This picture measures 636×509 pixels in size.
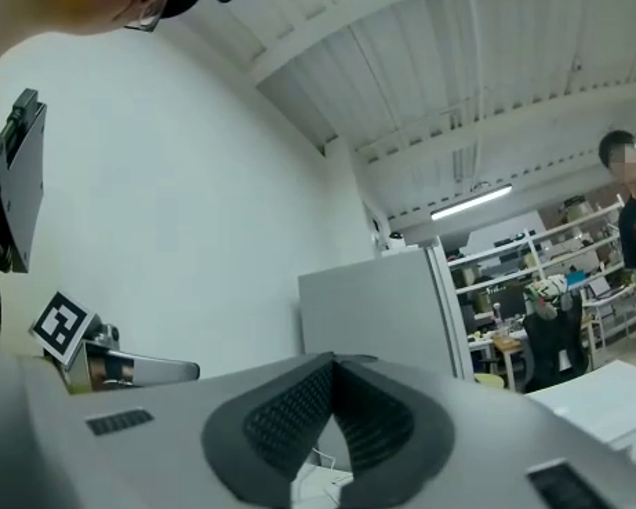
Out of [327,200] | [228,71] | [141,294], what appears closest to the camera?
[141,294]

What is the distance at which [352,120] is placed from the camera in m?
1.679

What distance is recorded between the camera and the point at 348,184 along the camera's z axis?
161.2cm

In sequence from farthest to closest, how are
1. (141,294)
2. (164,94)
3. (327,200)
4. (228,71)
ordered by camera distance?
(327,200) → (228,71) → (164,94) → (141,294)

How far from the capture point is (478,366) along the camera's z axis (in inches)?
73.17

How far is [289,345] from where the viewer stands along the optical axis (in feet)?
2.708

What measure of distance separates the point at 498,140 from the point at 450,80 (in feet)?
3.862

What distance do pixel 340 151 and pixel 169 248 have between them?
163.9 cm

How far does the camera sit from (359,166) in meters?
1.878

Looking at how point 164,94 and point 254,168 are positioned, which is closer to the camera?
point 164,94

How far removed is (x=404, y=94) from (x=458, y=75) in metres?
0.496

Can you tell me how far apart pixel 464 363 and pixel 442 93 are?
201.8 cm

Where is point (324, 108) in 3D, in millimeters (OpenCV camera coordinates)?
(43, -1235, 1549)

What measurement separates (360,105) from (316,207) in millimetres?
1025

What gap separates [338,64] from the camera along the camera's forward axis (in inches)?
46.67

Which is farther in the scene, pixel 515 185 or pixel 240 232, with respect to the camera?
pixel 515 185

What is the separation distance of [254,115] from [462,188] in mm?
3079

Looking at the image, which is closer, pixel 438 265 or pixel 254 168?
pixel 438 265

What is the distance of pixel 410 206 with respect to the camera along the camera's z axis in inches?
125.63

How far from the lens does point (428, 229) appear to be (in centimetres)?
341.1

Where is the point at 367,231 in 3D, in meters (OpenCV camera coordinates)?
(0.349, -0.165, 1.438)

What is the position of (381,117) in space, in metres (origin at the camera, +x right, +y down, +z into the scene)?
(0.564, -1.249, 1.646)

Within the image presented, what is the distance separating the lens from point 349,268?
29.93 inches
